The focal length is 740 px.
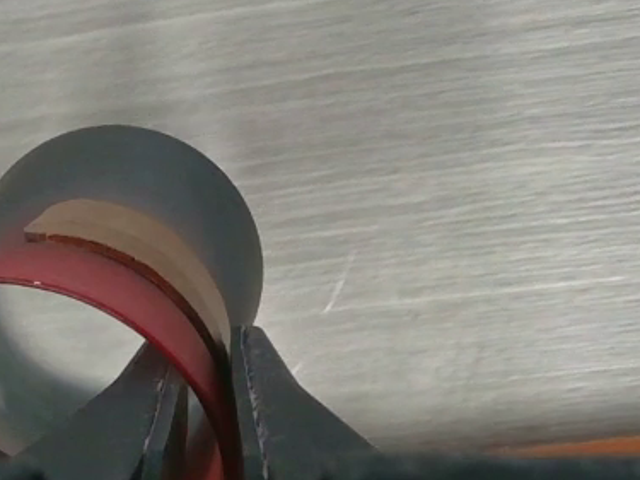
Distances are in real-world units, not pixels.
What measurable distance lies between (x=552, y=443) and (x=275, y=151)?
0.170 m

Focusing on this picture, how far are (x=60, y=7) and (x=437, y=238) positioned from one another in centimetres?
18.3

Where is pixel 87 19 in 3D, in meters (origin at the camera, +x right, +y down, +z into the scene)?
(-0.096, -0.091, 0.296)

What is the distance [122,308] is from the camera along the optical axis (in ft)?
0.353

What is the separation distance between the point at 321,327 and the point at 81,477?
0.248 metres

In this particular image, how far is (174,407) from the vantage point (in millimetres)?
96

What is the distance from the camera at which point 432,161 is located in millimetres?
312

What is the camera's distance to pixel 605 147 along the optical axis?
31.5cm

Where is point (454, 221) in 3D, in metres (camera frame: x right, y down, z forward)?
(0.054, -0.008, 0.315)

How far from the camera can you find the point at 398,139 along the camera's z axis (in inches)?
12.19

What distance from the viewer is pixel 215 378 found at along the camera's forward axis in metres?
0.115

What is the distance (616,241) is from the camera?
1.049 feet

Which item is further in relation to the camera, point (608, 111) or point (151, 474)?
point (608, 111)

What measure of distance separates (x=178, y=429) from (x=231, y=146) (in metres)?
0.222

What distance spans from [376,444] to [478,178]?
0.120 meters

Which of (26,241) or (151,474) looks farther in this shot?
(26,241)

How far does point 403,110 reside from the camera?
30.9 cm

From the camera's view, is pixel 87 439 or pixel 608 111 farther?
pixel 608 111

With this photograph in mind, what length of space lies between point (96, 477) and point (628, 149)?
0.292m

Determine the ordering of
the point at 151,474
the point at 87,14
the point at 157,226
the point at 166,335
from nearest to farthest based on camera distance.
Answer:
1. the point at 151,474
2. the point at 166,335
3. the point at 157,226
4. the point at 87,14

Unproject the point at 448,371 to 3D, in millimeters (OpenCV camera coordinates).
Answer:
(53, 56, 321)

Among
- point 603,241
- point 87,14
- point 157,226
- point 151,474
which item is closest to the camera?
point 151,474

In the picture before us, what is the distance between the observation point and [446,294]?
0.318 m
